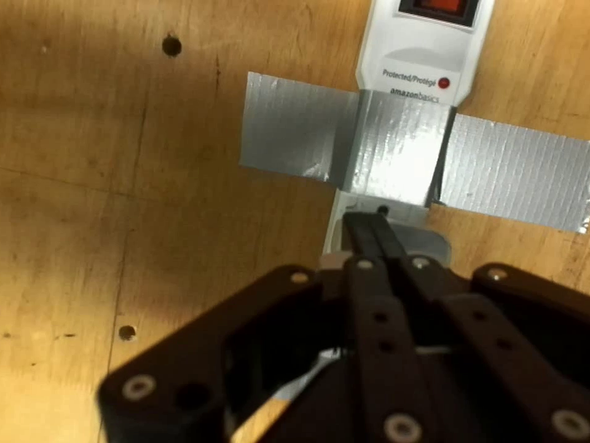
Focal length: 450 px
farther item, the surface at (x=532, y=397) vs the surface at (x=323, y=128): The surface at (x=323, y=128)
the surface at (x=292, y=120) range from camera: 9.3 inches
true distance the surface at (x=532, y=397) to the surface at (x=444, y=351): 1.0 inches
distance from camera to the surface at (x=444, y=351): 3.8 inches
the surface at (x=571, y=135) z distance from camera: 9.2 inches
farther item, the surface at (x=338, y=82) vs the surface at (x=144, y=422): The surface at (x=338, y=82)
